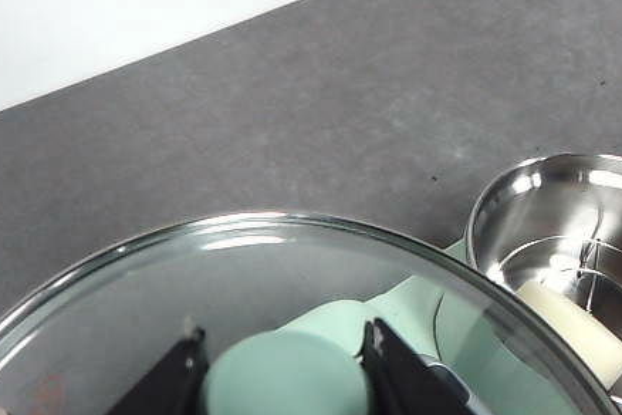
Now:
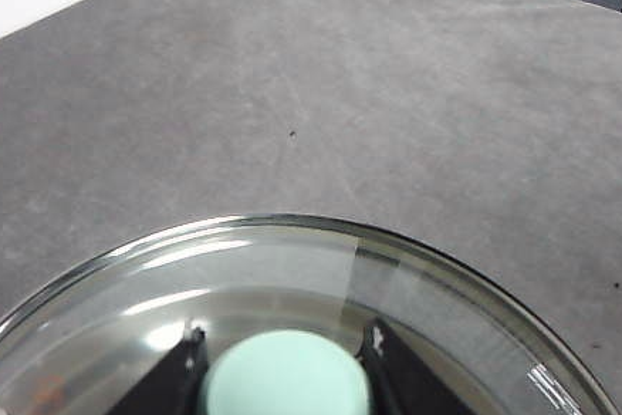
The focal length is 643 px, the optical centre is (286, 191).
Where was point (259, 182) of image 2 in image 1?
[571, 113]
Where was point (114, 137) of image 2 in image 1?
[464, 58]
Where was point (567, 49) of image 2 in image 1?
out of view
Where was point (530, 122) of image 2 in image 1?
out of view
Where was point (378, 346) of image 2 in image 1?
on the gripper
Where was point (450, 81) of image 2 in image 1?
out of view
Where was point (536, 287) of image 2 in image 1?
out of view
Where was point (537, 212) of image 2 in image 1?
out of view
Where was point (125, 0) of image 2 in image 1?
out of view
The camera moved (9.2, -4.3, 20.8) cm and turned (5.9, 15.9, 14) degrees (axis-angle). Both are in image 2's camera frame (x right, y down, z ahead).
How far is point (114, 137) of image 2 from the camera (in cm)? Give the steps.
In image 1: (464, 58)
Lens distortion: small
Corrected for the turn = (464, 58) rotated by (-5.9, -15.9, -14) degrees = (254, 113)
Disparity in x = 254 − 114 = 140 px
Pixels from centre = 254 − 286 = -32 px
Depth = (focal length × move right − pixels from centre × move ahead) / disparity = (643 × 9.2 − (-32) × 20.8) / 140 = (5915.6 − (-665.6)) / 140 = 6581.2 / 140 = 47.0 cm
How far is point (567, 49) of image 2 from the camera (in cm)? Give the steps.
In image 1: out of view, so can't triangulate
Depth ≈ 59.7 cm
